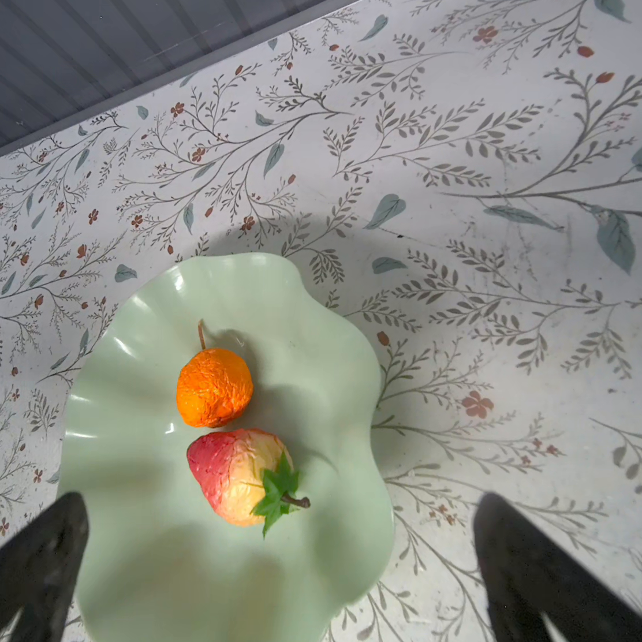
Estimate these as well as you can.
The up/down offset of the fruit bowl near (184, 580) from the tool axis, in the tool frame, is 17.1 cm down.
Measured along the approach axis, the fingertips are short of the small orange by 13.9 cm.
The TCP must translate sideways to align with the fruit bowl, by 5.9 cm to the left.
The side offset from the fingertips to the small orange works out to 4.0 cm to the left.
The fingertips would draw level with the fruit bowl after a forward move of 8.0 cm.
